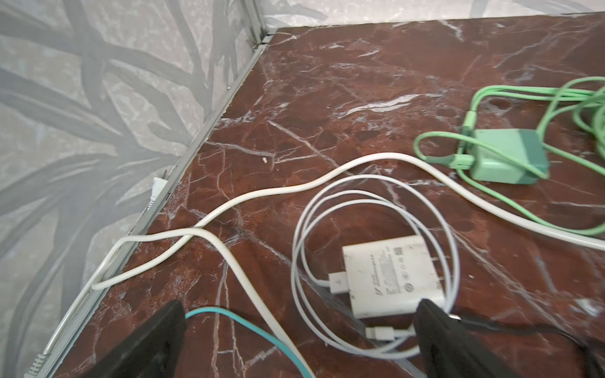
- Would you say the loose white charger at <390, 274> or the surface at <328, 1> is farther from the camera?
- I'd go with the surface at <328, 1>.
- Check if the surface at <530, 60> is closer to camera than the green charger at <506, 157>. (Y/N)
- N
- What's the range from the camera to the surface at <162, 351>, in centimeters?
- The camera is 8.3 cm from the surface at <162, 351>.
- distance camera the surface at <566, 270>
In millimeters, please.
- Somewhere near 170 mm.
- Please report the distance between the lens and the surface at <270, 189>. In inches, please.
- Approximately 9.4 in.
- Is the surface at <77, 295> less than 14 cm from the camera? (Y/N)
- N
